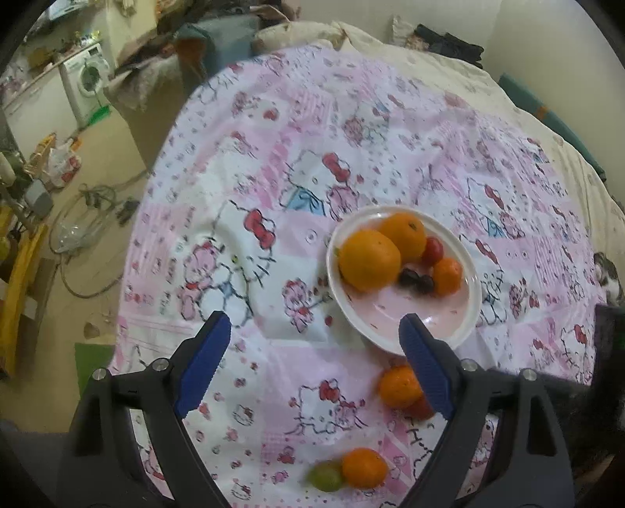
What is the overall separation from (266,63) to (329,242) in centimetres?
39.8

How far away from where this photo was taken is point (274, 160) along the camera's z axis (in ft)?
1.07

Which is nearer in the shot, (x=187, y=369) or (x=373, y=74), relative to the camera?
(x=187, y=369)

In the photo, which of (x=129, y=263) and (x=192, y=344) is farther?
(x=129, y=263)

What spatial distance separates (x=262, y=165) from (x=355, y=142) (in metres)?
0.19

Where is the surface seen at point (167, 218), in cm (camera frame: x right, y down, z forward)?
(-19.4, -4.3, 27.4)

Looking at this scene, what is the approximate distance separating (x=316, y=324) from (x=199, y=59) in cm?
44.0

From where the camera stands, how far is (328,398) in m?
0.19

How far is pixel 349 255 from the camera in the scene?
0.766ft

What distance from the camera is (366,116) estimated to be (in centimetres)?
41.3

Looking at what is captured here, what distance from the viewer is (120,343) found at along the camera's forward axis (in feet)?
0.67

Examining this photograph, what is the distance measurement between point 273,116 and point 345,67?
0.33 meters

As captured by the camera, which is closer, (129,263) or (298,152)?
(129,263)

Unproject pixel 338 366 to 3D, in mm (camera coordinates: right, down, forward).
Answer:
(23, 109, 208)

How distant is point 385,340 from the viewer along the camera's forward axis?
207mm

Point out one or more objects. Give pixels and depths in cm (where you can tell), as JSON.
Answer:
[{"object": "red tomato", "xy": [432, 250], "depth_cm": 27.4}, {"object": "washing machine", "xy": [84, 87]}, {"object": "green grape", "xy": [325, 476]}, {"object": "small mandarin", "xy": [447, 277], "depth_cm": 24.4}, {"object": "cloth", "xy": [274, 195], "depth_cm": 28.9}, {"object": "cat", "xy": [608, 277]}]

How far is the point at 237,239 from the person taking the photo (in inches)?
9.50

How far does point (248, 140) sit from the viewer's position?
331 mm
